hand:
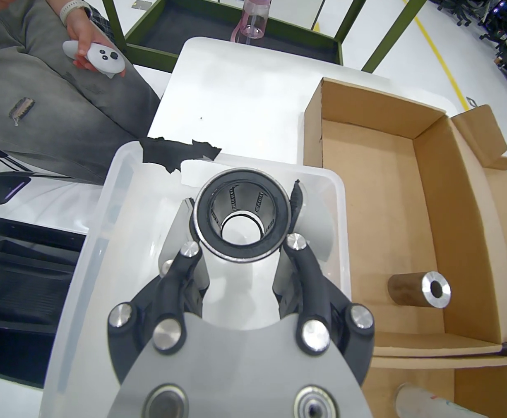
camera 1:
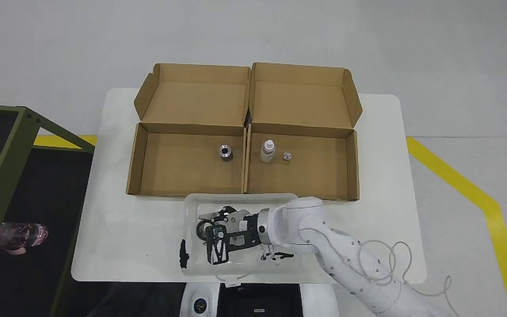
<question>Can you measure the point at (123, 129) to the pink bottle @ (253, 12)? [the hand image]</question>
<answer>0.48 meters</answer>
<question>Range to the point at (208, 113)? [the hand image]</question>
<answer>0.30 meters</answer>
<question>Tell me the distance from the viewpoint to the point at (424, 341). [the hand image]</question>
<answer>0.20 meters</answer>
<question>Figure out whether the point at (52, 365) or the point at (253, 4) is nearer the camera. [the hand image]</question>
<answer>The point at (52, 365)</answer>
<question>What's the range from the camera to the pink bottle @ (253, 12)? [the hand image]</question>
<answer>0.50 meters</answer>
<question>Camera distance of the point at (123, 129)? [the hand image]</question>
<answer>0.48 meters</answer>
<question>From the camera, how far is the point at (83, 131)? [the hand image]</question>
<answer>0.40 meters</answer>
